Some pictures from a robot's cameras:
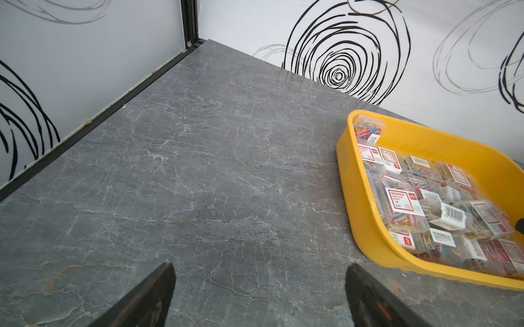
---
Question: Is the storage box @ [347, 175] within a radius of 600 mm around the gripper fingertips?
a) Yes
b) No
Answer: a

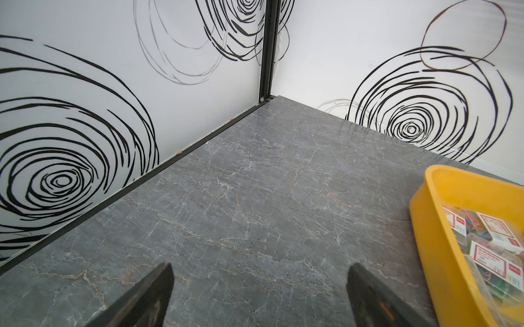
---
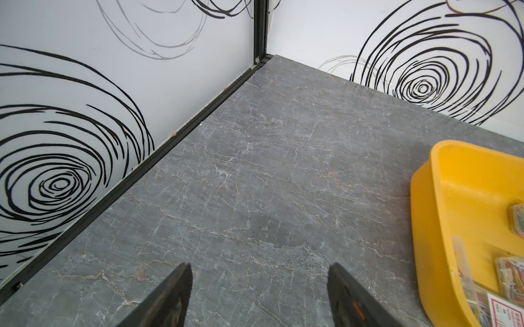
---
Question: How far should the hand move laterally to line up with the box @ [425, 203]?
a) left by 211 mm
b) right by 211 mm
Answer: b

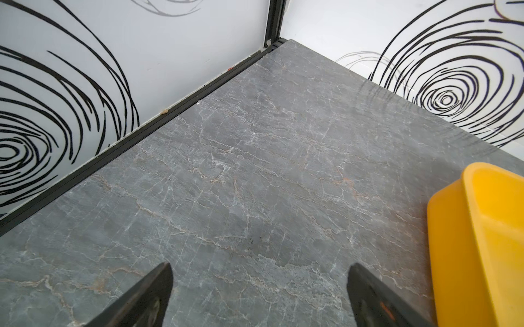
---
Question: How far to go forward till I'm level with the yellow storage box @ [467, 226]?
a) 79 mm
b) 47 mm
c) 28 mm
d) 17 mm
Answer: a

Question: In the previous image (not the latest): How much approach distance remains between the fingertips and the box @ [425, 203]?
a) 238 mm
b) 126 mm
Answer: b

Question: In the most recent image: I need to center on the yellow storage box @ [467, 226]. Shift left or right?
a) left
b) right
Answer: b

